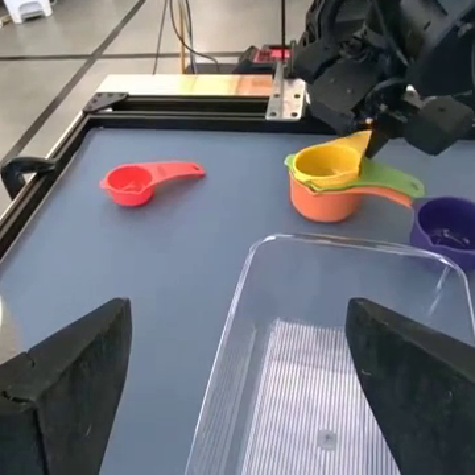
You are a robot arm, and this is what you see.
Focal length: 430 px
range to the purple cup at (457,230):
0.422 m.
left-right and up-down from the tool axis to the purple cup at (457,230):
0.242 m to the right, 0.078 m down.
